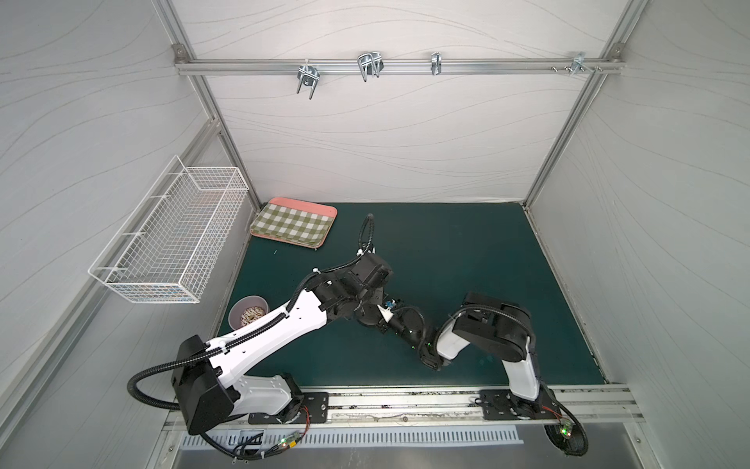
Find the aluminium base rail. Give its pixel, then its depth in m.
(347, 407), 0.768 m
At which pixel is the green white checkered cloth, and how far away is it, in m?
(284, 223), 1.162 m
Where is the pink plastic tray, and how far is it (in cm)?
(293, 204), 123.2 cm
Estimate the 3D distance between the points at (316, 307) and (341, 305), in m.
0.045
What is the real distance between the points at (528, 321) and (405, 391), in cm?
42.5
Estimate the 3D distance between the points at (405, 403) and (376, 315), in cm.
24.6
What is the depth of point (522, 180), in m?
1.196
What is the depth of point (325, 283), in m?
0.532
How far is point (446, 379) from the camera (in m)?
0.810
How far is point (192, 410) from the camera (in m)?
0.403
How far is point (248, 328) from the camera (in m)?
0.452
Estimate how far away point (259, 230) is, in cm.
113.4
